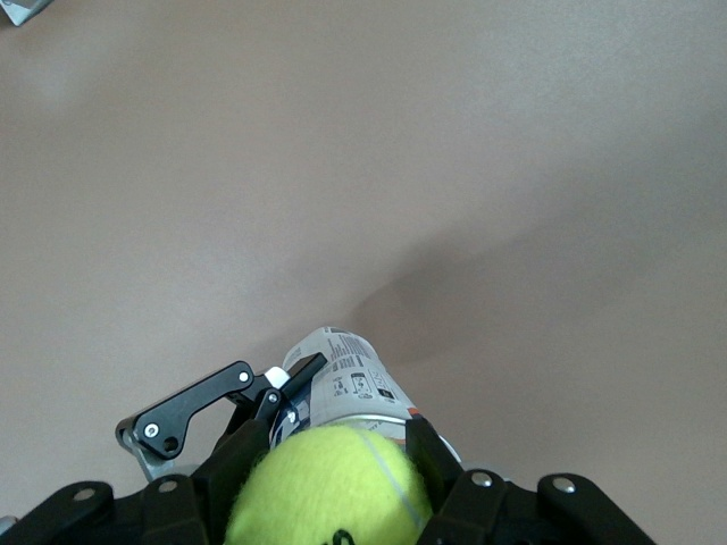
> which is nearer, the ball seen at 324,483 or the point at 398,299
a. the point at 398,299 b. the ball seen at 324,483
b
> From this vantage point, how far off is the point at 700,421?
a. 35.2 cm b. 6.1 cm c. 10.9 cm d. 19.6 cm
a
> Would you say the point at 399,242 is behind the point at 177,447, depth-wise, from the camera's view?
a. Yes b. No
a
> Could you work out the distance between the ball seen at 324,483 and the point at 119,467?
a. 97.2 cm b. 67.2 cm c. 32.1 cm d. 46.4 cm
d
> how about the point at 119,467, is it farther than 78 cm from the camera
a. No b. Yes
a
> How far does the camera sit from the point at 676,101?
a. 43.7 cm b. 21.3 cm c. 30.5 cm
c
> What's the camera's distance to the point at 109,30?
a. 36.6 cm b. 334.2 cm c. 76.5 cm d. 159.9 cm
a
